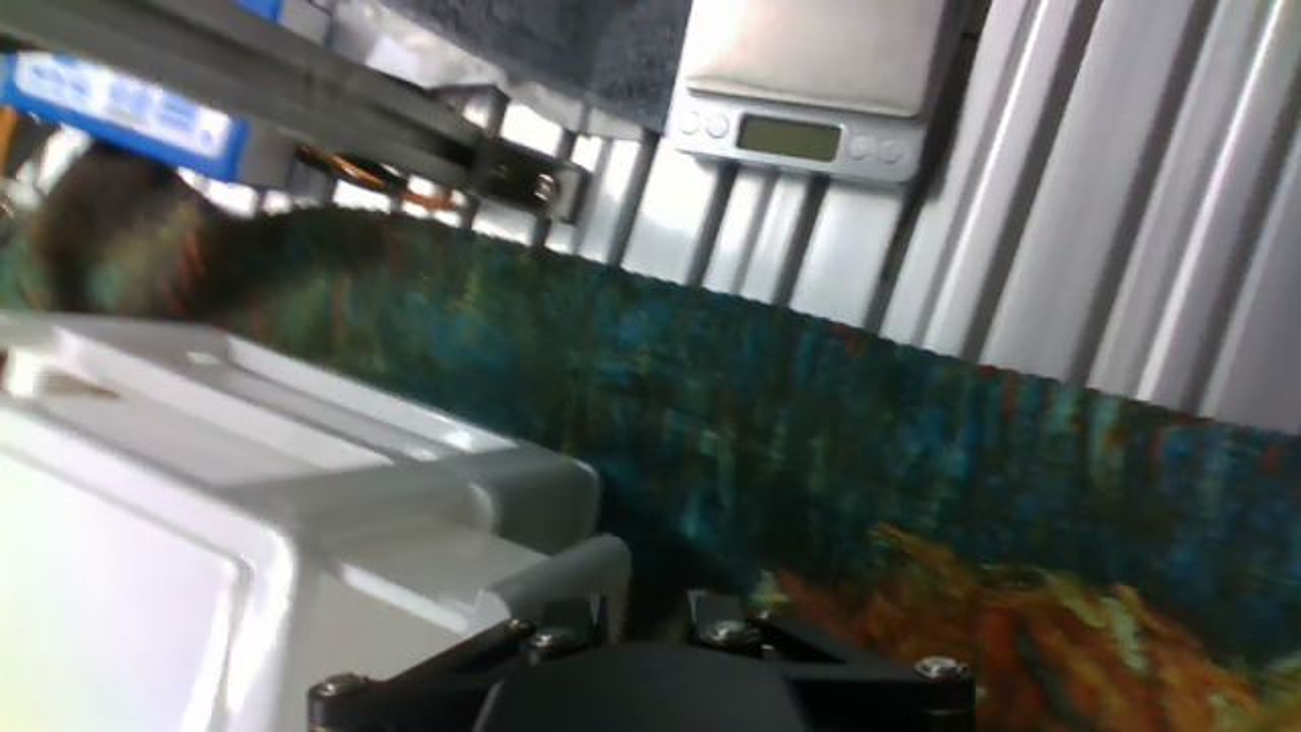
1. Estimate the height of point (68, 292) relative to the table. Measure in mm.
About 23 millimetres
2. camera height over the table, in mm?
About 392 millimetres
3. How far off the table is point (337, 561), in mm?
About 190 millimetres
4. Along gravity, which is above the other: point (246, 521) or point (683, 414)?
Point (246, 521)
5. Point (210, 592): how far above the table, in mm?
About 202 millimetres
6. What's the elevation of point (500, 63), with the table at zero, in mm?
About 23 millimetres
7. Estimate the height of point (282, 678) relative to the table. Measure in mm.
About 199 millimetres
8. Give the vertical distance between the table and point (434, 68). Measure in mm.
About 20 millimetres
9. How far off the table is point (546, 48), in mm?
About 19 millimetres
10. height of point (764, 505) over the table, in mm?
About 0 millimetres
